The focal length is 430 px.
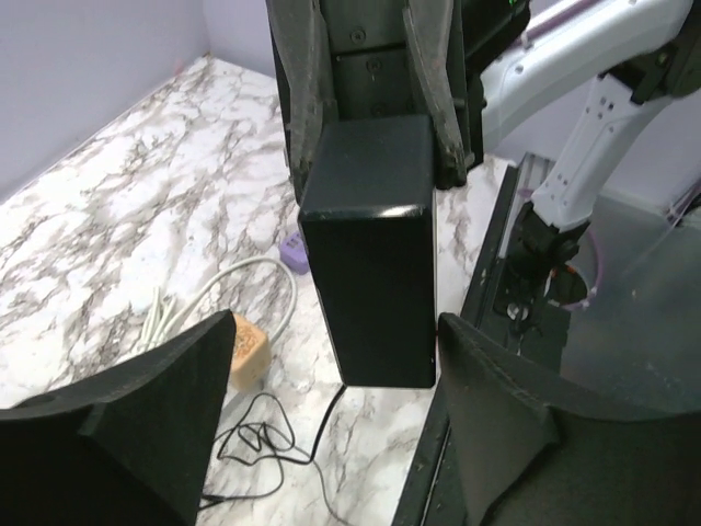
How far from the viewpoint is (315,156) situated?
0.109 meters

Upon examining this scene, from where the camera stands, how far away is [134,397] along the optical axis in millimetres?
80

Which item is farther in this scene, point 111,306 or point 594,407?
point 111,306

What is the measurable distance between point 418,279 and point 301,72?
0.259 feet

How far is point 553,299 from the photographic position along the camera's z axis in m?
0.665

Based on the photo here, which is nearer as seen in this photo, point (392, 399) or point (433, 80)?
point (433, 80)

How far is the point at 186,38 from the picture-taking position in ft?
2.972

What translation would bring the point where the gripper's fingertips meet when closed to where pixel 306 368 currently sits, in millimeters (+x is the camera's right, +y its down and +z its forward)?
(-55, 111, 406)

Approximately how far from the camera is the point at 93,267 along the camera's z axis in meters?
0.607

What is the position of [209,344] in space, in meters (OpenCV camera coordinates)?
(-0.041, 0.022, 0.122)

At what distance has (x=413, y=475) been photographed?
1.629ft

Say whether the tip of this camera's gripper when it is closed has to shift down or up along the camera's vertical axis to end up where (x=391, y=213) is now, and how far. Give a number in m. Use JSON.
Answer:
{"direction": "up", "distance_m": 0.030}

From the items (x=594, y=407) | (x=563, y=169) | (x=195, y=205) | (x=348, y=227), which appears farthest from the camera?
(x=195, y=205)

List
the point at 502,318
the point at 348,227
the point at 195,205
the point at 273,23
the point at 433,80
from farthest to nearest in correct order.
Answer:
the point at 195,205
the point at 502,318
the point at 273,23
the point at 433,80
the point at 348,227

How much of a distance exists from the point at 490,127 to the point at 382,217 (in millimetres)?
257

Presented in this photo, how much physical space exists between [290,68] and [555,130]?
81.8 centimetres

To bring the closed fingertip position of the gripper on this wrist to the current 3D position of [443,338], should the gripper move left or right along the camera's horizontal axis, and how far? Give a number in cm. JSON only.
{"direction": "right", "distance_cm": 3.5}

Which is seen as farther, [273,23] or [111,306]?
[111,306]

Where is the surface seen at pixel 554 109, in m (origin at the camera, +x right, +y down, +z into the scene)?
(0.372, -0.295, 0.789)

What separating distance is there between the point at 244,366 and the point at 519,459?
1.352ft

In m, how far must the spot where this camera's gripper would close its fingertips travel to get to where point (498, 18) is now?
0.207

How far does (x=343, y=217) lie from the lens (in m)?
0.092

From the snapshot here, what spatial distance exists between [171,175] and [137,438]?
0.728 meters

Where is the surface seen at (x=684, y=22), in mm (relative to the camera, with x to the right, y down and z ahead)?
(255, -190, 329)

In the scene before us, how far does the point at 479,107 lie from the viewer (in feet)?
0.962

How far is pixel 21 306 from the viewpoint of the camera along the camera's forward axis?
0.559 m

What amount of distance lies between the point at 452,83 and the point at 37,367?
1.905ft
